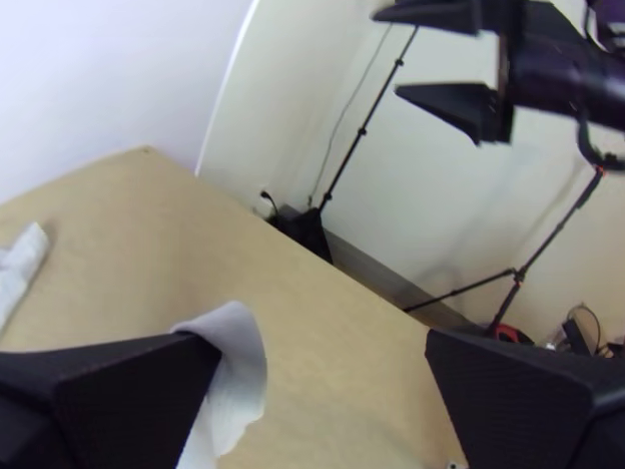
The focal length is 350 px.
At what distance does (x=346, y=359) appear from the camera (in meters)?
0.395

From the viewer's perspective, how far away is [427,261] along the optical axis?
6.092ft

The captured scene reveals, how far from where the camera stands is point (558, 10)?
0.169m

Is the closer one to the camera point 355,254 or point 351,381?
point 351,381

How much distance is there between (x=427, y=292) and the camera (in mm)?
1935

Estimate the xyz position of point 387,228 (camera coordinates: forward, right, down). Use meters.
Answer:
(1.885, 0.410, -0.032)

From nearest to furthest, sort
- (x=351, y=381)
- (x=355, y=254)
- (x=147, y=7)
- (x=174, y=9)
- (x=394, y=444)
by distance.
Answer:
(x=394, y=444)
(x=351, y=381)
(x=147, y=7)
(x=174, y=9)
(x=355, y=254)

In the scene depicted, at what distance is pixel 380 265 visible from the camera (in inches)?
78.91

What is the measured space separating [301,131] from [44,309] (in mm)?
1377

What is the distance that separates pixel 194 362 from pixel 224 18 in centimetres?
73.7

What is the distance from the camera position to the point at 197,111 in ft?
2.465

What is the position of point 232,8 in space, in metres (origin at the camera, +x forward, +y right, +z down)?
(0.611, -0.173, -0.484)

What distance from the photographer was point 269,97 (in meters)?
1.043

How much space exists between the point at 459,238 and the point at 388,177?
19.53 inches

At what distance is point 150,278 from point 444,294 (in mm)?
1818

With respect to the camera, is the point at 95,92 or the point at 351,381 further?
the point at 95,92

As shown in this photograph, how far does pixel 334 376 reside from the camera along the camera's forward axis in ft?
1.212

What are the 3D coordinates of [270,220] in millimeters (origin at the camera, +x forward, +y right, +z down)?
(1711, -206, -67)

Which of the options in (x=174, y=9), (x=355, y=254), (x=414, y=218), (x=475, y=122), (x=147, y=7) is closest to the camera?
(x=475, y=122)

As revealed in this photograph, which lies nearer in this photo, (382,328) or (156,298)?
(156,298)

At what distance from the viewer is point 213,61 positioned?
68.3 cm

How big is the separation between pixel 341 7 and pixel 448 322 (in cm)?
171.9

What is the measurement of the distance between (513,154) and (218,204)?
147.7cm
